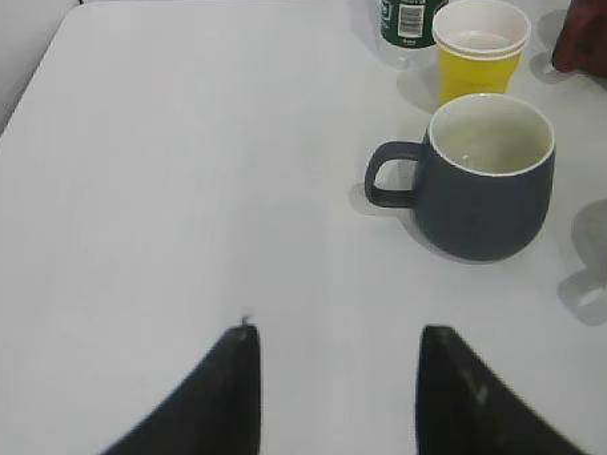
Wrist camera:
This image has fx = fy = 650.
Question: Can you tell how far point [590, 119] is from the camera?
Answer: Approx. 52.1 cm

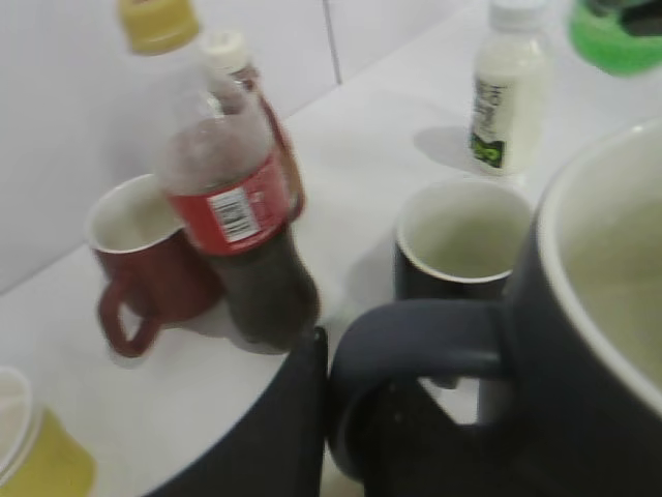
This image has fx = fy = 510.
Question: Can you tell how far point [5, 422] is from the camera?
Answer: Approx. 28.9 cm

